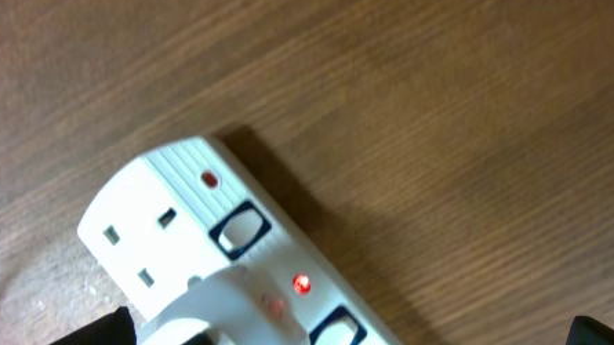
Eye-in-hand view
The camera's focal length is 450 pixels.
is the point at x=450, y=111 more distant from the lens than the point at x=80, y=315
Answer:
No.
How far is the point at x=87, y=10 from where the picture was taken?
Answer:
~0.216 meters.
I want to know how far the point at x=570, y=267 is from the camera.
Answer:
~0.163 meters.
